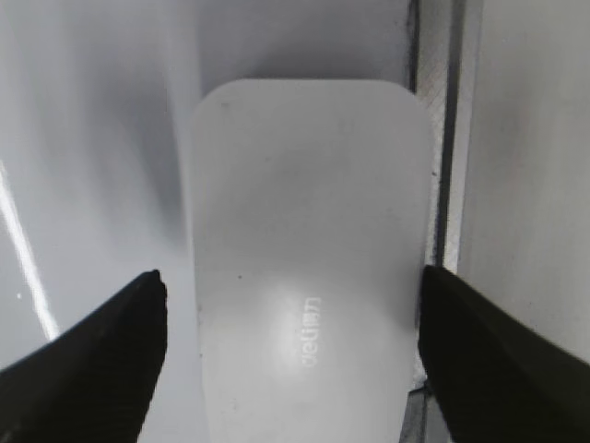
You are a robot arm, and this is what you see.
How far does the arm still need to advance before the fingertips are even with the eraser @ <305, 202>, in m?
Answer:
0.011 metres from the fingertips.
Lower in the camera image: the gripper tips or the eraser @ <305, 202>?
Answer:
In the camera image, the gripper tips appear lower than the eraser @ <305, 202>.
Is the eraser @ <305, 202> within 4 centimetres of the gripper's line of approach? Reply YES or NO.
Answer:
YES.
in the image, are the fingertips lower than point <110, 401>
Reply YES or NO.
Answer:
NO.
